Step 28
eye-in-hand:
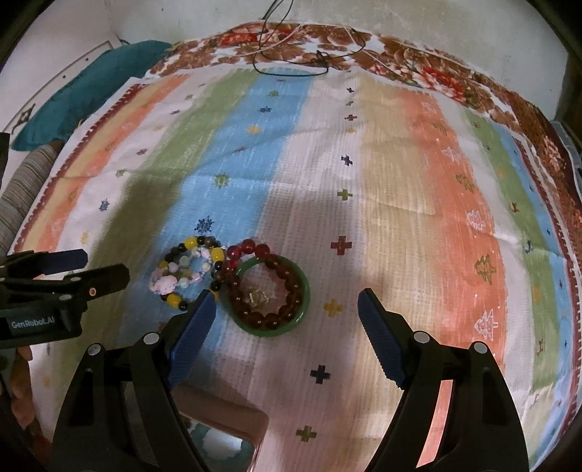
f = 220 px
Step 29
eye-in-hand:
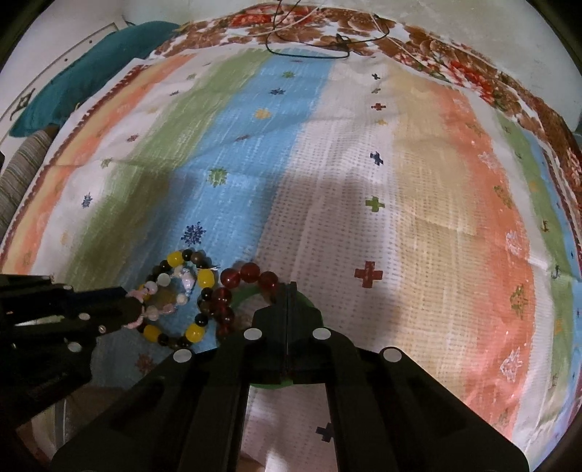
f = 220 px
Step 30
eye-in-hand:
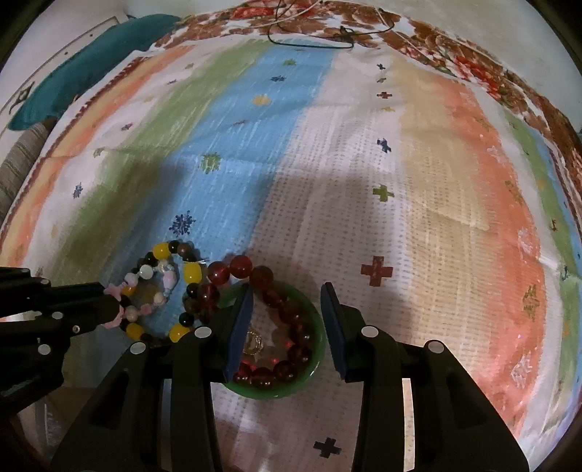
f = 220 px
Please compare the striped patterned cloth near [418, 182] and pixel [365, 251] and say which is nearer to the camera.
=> pixel [365, 251]
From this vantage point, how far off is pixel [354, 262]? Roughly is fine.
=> ~14 centimeters
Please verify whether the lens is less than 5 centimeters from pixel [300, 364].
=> no
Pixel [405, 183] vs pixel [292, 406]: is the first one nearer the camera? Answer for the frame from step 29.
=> no
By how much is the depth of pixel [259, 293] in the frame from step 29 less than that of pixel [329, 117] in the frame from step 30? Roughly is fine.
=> 5 centimeters
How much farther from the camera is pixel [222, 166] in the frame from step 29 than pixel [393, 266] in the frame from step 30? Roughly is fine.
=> 7 centimeters
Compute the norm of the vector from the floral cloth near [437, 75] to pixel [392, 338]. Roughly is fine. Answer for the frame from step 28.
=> ~73 centimeters
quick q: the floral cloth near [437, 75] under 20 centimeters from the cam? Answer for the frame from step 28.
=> no
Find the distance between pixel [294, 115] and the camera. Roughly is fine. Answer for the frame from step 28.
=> ~32 centimeters
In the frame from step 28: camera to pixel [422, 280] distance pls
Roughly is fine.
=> ~19 centimeters
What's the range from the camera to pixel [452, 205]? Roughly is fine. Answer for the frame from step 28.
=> ~23 centimeters
